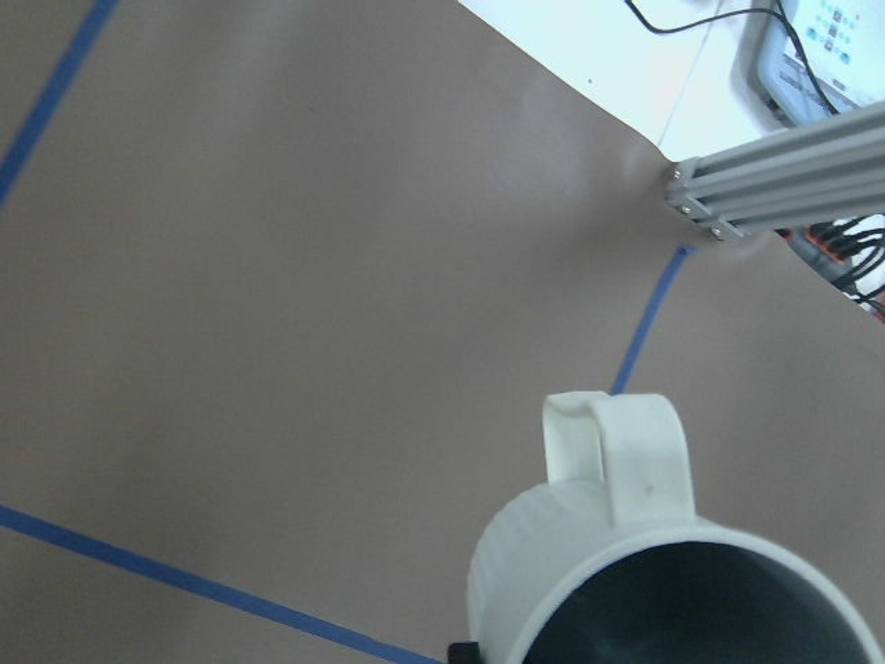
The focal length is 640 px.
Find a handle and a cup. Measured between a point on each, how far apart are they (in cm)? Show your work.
Handle: pixel (622, 441), depth ≈ 14.4 cm
Cup: pixel (600, 531), depth ≈ 14.2 cm
Gap in the image plane ≈ 2.0 cm
Depth gap = 14.4 - 14.2 = 0.2 cm
Straight-line distance = sqrt(gap in the image plane^2 + depth gap^2) = sqrt(2.0^2 + 0.2^2) = 2.0 cm
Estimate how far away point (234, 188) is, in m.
0.388
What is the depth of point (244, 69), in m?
0.389
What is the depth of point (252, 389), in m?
0.391
